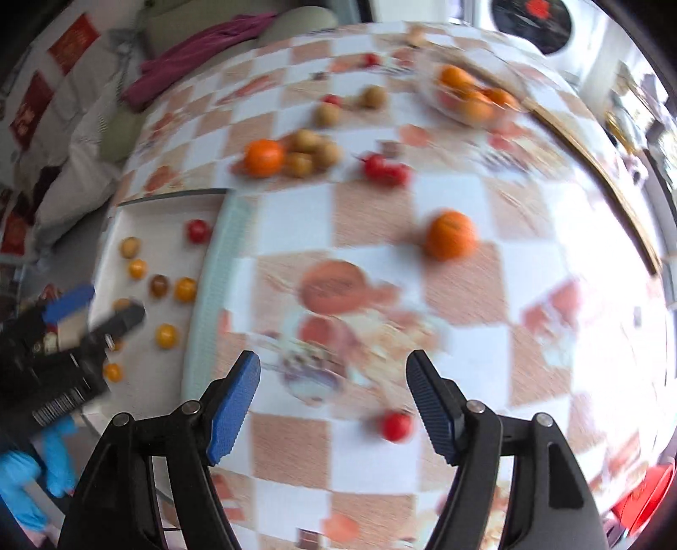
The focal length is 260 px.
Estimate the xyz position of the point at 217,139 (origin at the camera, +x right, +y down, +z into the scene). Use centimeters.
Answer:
(-14.3, -18.6, 26.2)

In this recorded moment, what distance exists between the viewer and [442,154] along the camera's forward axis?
0.194 m

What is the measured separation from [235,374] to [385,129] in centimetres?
23.8

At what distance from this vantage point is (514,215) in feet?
0.555

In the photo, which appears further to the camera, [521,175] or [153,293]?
[153,293]

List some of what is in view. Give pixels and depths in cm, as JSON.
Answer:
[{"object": "small red tomato", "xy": [397, 426], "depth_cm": 14.2}]

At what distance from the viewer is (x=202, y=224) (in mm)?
209

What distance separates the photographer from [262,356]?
0.619 feet

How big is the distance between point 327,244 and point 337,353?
8.1 cm

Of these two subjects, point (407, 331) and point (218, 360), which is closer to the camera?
point (407, 331)

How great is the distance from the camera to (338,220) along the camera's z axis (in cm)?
20.0

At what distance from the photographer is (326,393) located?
0.173m

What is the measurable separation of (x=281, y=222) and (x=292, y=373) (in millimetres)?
122

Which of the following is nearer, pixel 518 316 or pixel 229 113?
pixel 518 316

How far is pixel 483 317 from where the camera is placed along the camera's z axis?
16.0 cm

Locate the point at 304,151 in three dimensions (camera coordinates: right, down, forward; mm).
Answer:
(-25, -123, 209)

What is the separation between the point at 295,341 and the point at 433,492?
0.521ft

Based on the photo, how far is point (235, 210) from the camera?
19.6cm
